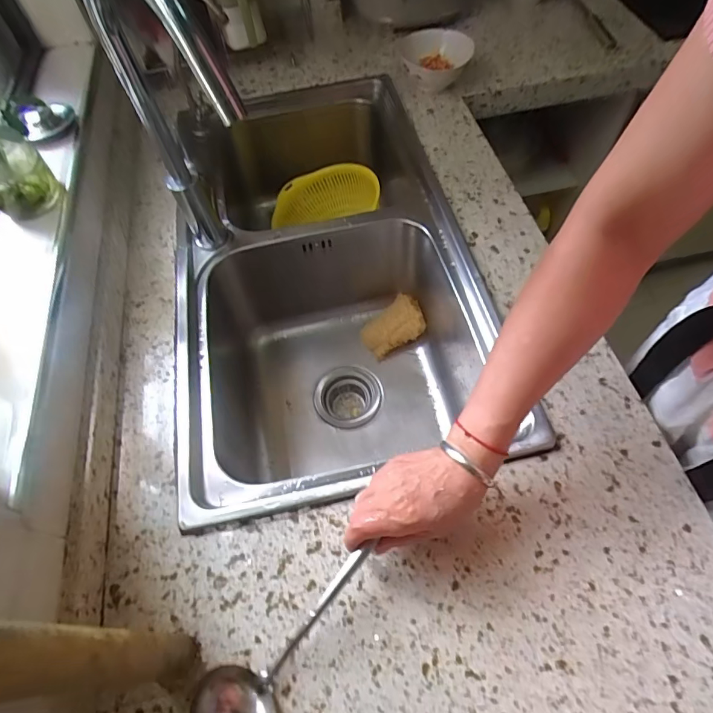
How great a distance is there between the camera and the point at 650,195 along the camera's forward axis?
294 mm

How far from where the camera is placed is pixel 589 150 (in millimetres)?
1096

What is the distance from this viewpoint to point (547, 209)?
49.06 inches

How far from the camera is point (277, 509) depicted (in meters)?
0.456

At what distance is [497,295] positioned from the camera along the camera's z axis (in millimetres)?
580

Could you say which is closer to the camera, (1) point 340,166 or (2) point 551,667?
(2) point 551,667

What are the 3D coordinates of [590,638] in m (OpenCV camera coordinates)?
(0.202, 0.244, 0.389)

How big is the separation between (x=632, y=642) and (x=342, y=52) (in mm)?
1014

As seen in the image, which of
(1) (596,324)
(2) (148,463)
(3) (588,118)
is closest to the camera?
(1) (596,324)

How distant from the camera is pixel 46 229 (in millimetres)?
542

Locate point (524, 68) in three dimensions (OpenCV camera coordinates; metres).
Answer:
(0.314, -0.539, 0.843)

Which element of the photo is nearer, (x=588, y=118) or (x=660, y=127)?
(x=660, y=127)

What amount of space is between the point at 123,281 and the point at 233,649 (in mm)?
472

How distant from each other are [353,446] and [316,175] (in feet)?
1.757

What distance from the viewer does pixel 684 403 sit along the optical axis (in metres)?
0.431

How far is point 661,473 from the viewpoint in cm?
45.5

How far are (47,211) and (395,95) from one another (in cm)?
60.9

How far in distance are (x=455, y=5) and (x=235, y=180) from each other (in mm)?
568

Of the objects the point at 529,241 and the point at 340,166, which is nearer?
the point at 529,241

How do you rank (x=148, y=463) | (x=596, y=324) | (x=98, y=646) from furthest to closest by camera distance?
(x=148, y=463) → (x=596, y=324) → (x=98, y=646)

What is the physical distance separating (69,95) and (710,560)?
1160 millimetres

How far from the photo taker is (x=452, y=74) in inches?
30.94

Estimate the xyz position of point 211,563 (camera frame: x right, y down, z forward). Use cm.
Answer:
(-14.1, 20.1, 43.8)
